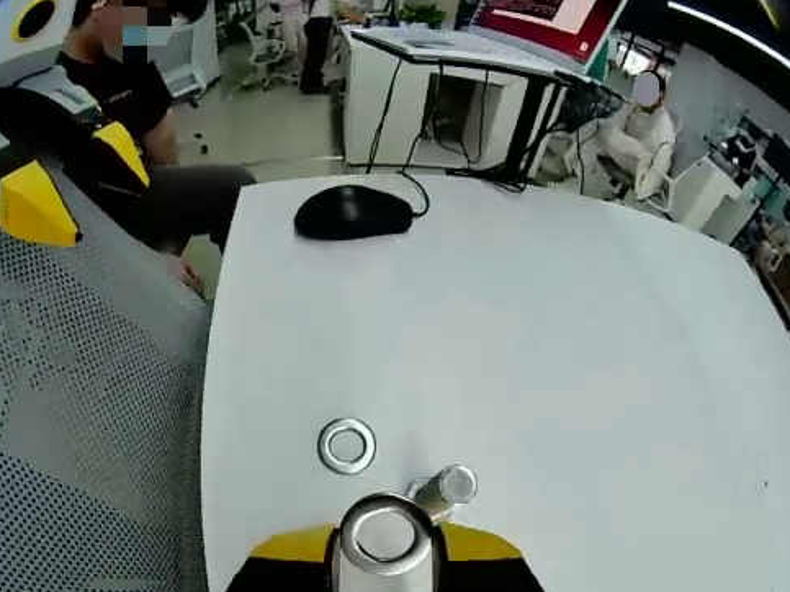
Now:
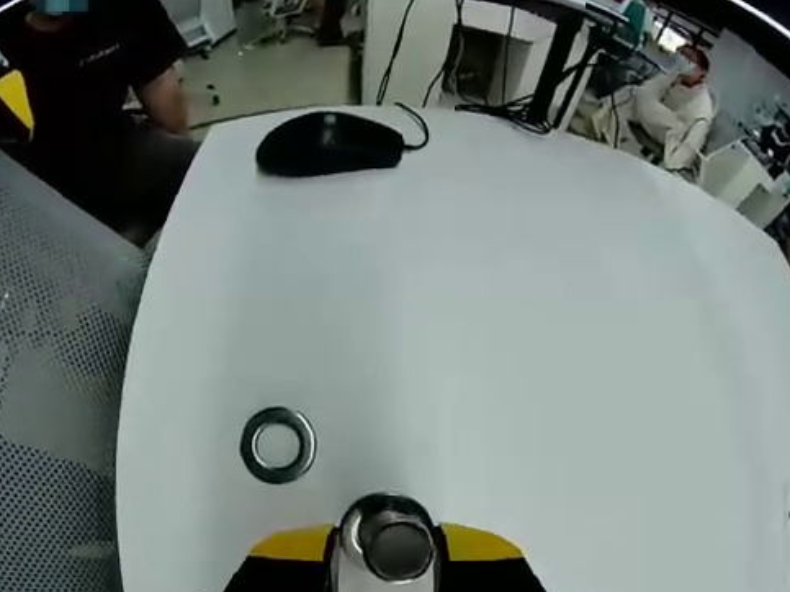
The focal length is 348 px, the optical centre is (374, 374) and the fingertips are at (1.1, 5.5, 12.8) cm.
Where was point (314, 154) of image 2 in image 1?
[341, 223]
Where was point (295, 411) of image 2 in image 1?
[357, 421]
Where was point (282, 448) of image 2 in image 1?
[349, 449]
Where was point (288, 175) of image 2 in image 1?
[321, 239]
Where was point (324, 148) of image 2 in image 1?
[348, 217]
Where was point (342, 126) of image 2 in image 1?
[359, 198]
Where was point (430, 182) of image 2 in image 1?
[437, 243]
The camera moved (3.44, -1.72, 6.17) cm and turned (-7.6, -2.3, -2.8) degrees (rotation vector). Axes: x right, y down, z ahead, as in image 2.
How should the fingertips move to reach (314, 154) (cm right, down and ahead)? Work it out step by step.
In image 1: (341, 223)
Lens distortion: too large to triangulate
Depth by eye ≈ 20.8 cm
Right of the camera ≈ -4.2 cm
Down from the camera ≈ -15.6 cm
Offset = (right, down, depth) - fingertips = (-4.2, -15.6, 20.8) - (1.1, 5.5, 12.8) = (-5.3, -21.1, 8.0) cm
Between the fingers? no
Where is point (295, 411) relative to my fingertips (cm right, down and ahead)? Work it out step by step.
In image 1: (357, 421)
Lens distortion: small
Without the rotation = (357, 421) rotated by (7.6, 2.3, 2.8) degrees = (370, 374)
Disparity in x = 370 - 295 = 75 px
Pixels from centre = 370 - 374 = -4 px
Depth = (focal length × move right - pixels from centre × move ahead) / disparity = (348 × 3.44 - (-4) × 6.17) / 75 = (1197.12 - (-24.68)) / 75 = 1221.8 / 75 = 16.3 cm
Right of the camera = (x - centre x) × depth / focal length = (295 - 374) × 16.3 / 348 = -3.7 cm
Down from the camera = (y - centre y) × depth / focal length = (411 - 374) × 16.3 / 348 = 1.7 cm
Offset = (right, down, depth) - fingertips = (-3.7, 1.7, 16.3) - (1.1, 5.5, 12.8) = (-4.8, -3.8, 3.5) cm
Between the fingers? no
